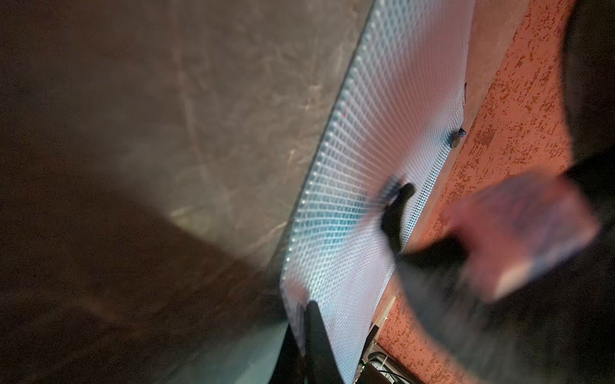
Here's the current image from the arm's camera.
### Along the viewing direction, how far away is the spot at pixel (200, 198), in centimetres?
3.9 centimetres

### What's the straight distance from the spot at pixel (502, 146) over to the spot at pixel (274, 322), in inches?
23.2 inches

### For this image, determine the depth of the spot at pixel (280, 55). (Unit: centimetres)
4.1 centimetres

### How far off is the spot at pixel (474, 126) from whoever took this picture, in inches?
19.0 inches

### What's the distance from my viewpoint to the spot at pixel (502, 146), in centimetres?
46.0 centimetres

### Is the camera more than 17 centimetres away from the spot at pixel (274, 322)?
no

